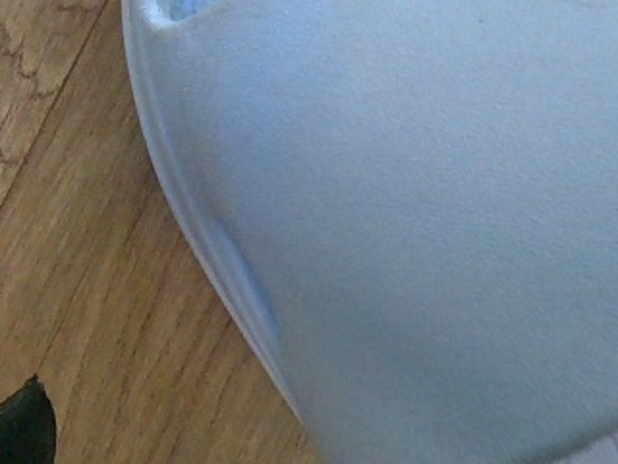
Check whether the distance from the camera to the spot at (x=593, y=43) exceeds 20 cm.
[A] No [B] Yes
A
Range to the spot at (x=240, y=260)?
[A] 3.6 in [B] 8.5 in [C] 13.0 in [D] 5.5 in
D
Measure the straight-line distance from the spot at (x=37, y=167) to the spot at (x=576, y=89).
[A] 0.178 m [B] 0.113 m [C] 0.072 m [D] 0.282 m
B
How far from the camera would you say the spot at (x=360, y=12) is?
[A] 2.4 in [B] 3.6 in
B
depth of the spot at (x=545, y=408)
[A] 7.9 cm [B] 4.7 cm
A
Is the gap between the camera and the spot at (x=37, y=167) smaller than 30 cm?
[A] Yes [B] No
A
